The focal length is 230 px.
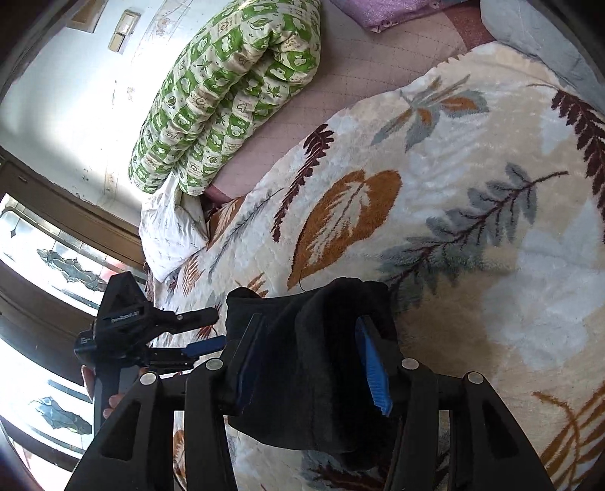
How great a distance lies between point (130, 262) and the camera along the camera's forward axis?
3.513 feet

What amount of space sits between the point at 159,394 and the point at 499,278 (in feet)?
0.618

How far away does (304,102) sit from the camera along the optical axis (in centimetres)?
33.5

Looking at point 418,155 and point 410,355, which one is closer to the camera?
point 410,355

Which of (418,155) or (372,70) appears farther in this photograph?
(372,70)

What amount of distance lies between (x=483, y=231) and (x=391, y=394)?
136 mm

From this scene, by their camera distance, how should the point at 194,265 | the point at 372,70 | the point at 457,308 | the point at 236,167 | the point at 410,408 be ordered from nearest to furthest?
1. the point at 410,408
2. the point at 457,308
3. the point at 372,70
4. the point at 236,167
5. the point at 194,265

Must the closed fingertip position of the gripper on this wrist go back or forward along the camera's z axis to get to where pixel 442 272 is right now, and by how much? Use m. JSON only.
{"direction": "forward", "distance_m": 0.019}

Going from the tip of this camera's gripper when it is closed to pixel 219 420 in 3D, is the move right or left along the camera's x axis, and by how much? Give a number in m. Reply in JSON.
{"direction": "left", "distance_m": 0.028}

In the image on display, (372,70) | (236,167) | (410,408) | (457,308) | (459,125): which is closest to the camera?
(410,408)

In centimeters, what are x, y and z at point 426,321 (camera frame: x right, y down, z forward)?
(8.3, 4.3, 14.5)

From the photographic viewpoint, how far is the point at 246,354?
85 mm

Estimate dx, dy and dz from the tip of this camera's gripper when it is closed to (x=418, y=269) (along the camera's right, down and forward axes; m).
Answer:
(0.083, -0.029, 0.036)

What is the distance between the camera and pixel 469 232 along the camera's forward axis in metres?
0.141

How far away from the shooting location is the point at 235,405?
63 millimetres

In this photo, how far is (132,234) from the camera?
1.096 meters

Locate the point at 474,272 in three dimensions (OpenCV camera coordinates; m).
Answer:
(0.113, 0.008, 0.130)

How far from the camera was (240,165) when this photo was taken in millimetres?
474

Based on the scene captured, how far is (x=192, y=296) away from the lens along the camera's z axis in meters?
0.515

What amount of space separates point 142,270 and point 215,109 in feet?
4.007

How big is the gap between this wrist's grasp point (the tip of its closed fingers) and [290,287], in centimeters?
14.1

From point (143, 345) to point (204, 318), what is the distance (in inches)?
3.28

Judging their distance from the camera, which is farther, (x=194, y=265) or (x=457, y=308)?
(x=194, y=265)

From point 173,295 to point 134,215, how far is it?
0.863 meters

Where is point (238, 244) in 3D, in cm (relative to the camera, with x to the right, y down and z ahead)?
(-13.3, -2.9, 42.7)

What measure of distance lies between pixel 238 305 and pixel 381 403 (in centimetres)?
20.2

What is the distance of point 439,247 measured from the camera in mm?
156
